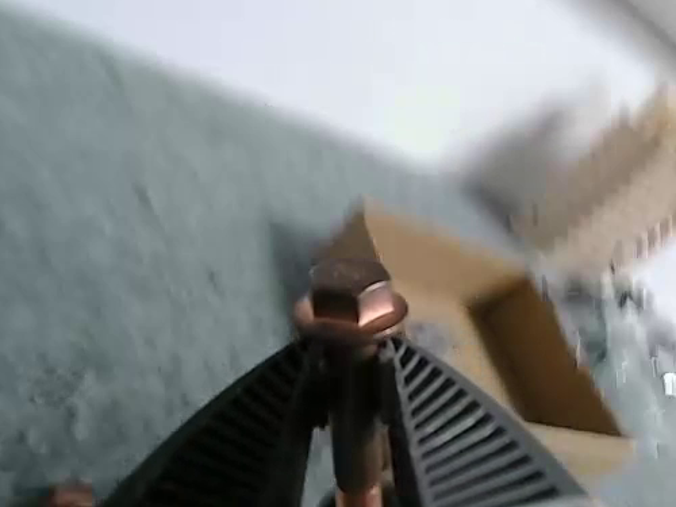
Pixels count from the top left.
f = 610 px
(1) What's the camera depth reading for point 394,306 in mm?
Solution: about 106 millimeters
(2) What's the camera depth reading for point 60,506 in mm?
Solution: about 182 millimeters
(3) What's the camera depth reading for the copper bolt located at 352,306 in mm?
Solution: about 102 millimeters
